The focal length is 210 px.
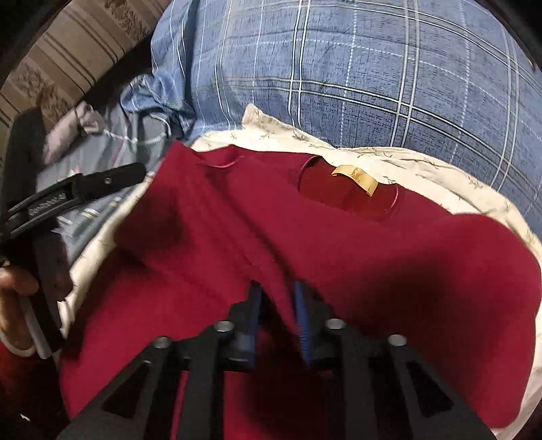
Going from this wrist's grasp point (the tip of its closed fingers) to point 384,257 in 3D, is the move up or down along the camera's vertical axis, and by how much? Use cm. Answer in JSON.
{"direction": "up", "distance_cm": 2.1}

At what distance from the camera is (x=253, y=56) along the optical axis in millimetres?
246

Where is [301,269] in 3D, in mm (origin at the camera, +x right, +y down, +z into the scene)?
(16, 23, 127)

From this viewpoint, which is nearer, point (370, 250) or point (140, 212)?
point (370, 250)

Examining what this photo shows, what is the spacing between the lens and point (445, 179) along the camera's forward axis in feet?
0.609

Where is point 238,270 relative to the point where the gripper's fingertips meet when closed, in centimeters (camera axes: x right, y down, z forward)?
(-2.5, -1.1, 0.3)

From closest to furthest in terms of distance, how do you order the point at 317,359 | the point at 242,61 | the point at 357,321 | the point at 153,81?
the point at 317,359 → the point at 357,321 → the point at 242,61 → the point at 153,81

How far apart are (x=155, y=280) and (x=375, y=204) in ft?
0.677

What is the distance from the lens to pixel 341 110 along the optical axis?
0.755 ft

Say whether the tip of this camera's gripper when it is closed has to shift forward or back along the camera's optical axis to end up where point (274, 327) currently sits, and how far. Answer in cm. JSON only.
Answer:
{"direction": "back", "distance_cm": 2.3}

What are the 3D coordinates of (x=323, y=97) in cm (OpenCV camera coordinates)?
(6.4, -17.9, 23.1)

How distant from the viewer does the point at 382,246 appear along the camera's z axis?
0.410ft

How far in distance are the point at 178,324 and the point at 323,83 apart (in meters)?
0.308

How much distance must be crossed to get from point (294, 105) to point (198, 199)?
19.9 cm

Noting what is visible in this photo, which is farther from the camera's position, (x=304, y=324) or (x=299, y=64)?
(x=299, y=64)

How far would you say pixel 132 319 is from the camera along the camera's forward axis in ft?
0.425

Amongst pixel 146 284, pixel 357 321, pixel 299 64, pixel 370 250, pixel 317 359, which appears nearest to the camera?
pixel 317 359

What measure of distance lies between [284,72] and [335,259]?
27.5 cm

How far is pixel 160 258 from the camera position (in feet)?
0.502

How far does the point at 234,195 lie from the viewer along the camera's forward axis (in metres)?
0.179

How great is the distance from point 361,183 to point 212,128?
0.318 metres

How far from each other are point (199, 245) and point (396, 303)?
0.463 feet

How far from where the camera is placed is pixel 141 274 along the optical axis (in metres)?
0.154

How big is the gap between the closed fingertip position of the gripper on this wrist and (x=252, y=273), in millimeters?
19

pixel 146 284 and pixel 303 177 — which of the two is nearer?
pixel 146 284

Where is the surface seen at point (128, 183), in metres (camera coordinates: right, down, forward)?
(-0.119, -0.039, 0.135)

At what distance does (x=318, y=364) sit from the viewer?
62 millimetres
